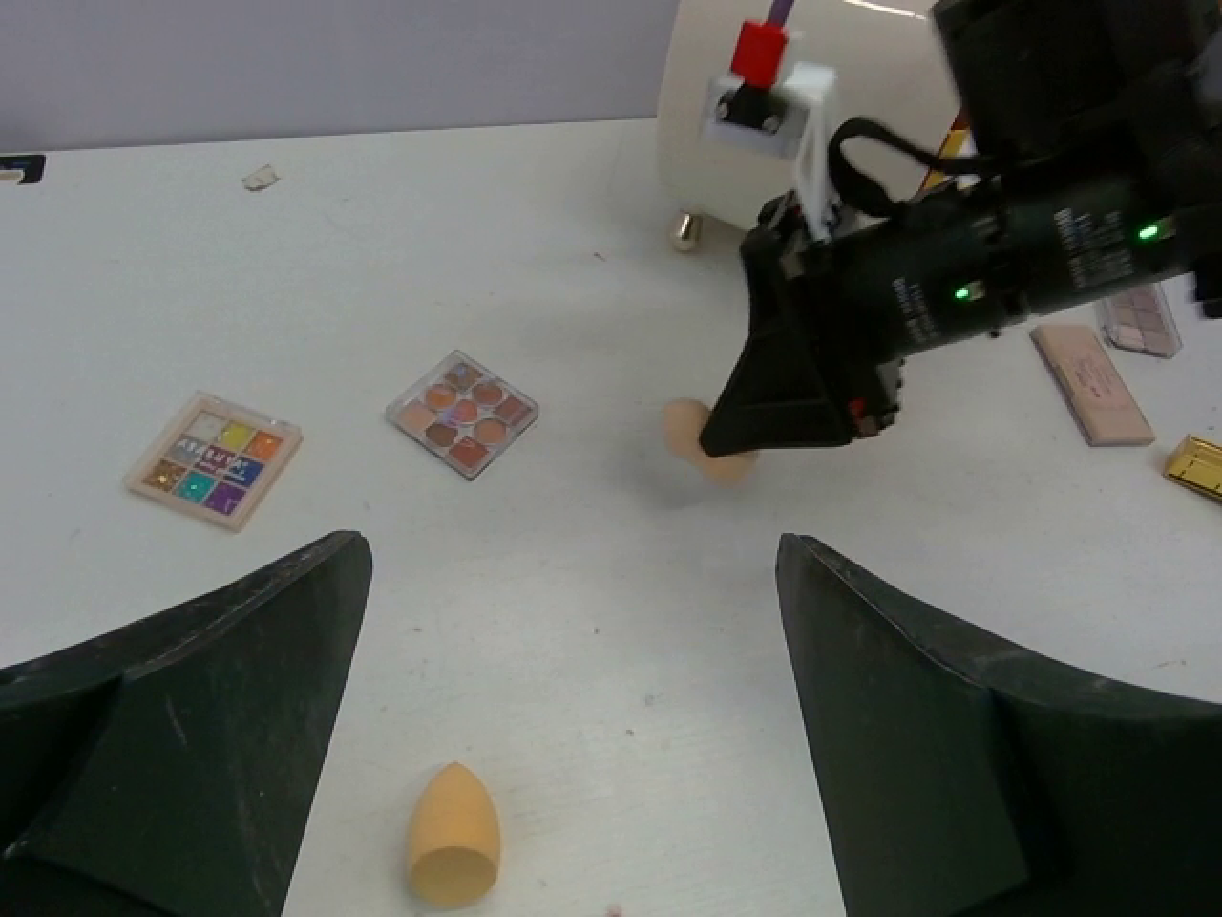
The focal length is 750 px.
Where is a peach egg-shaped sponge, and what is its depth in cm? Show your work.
Location: (455, 830)
Edges: (409, 834), (499, 834)
Size in pixels = 499 − 409 = 90 px
True size ≈ 3.8 cm
Depth = focal length × true size / size in pixels = 750 × 3.8 / 90 = 31.7 cm
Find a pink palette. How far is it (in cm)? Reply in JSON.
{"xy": [461, 411], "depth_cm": 46.6}
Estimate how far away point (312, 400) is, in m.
0.465
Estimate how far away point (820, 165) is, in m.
0.275
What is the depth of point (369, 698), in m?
0.372
